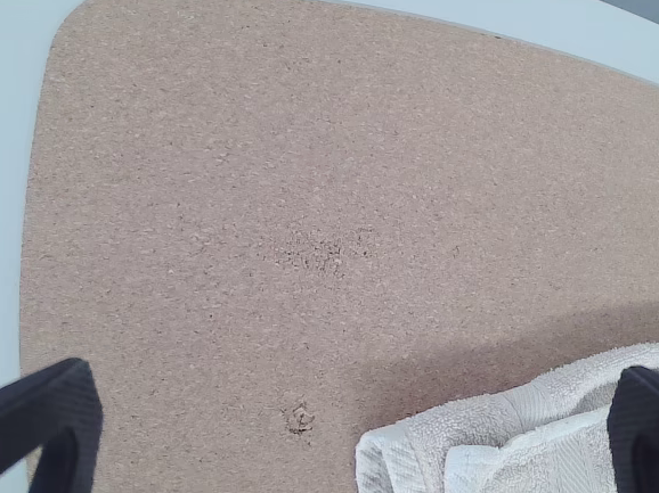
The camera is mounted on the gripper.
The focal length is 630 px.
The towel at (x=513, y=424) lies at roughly 0.24 metres from the camera.
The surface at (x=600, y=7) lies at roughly 0.33 metres from the camera.
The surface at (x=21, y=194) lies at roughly 0.23 metres from the camera.
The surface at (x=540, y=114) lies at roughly 0.30 metres from the camera.
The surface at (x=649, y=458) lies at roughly 0.08 metres from the camera.
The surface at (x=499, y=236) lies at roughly 0.29 metres from the camera.
